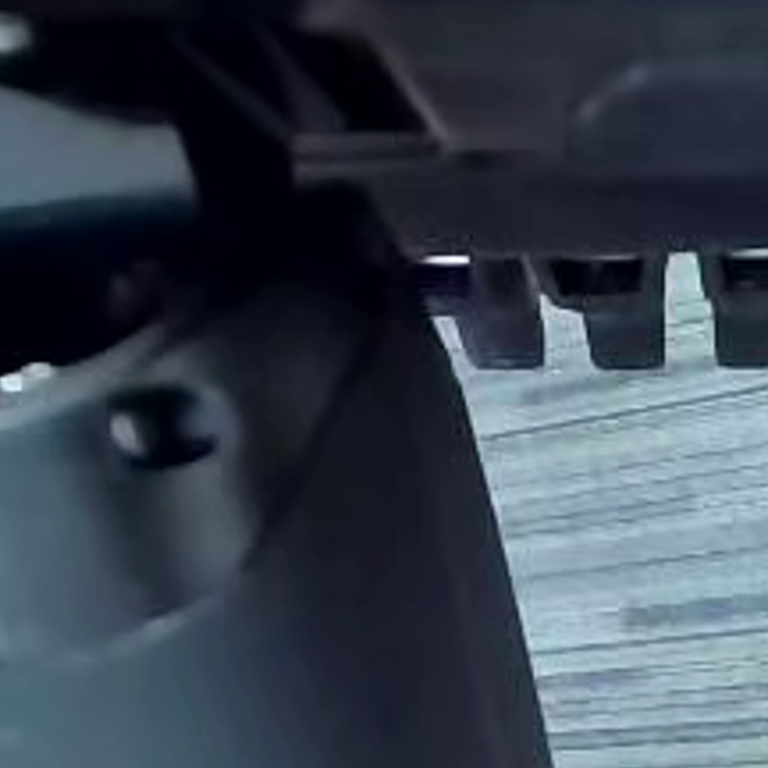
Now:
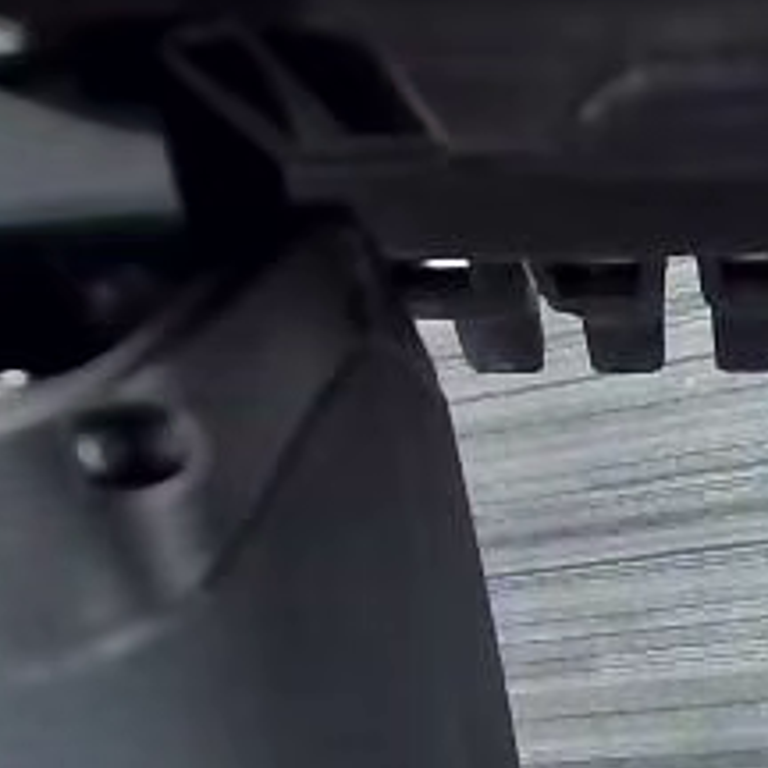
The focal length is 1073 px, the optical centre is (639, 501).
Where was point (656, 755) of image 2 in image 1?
[758, 592]
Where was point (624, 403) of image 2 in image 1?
hidden
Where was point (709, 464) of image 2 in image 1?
out of view
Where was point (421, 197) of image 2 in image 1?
on the gripper
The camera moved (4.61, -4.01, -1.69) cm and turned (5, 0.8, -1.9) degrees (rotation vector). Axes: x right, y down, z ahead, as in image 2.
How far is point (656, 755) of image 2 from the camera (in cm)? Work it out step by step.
Same point in image 1: (758, 592)
Lens distortion: small
Corrected for the turn = (758, 592) rotated by (-5, -0.8, 1.9) degrees = (739, 691)
Disparity in x = 739 - 656 = 83 px
Pixels from centre = 739 - 639 = 100 px
Depth = (focal length · move right - pixels from centre · move ahead) / disparity = (1073 · 4.61 - 100 · (-1.69)) / 83 = (4946.53 - (-169)) / 83 = 5115.53 / 83 = 61.6 cm
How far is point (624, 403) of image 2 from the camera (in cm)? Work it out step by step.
Same point in image 1: hidden, so can't triangulate
Estimated depth ≈ 65.0 cm
